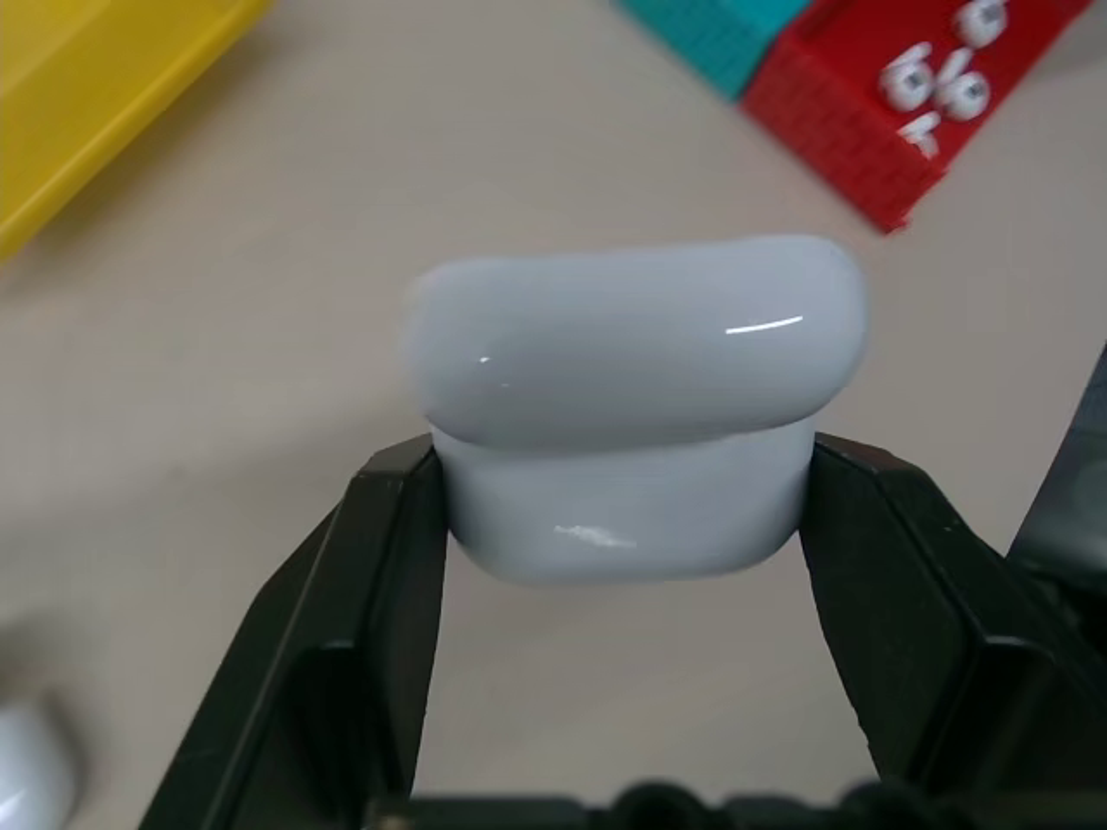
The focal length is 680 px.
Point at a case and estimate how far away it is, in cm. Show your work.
Location: (630, 400)
Endpoints: (430, 429), (832, 399)
Span in the image = sqrt((832 - 430)^2 + (429 - 399)^2) = 403 px
Actual span ≈ 4.5 cm
Depth = focal length * actual span / span in the image = 680 * 4.5 / 403 = 7.6 cm
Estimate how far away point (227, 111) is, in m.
0.210
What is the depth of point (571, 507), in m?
0.087
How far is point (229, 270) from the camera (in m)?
0.199
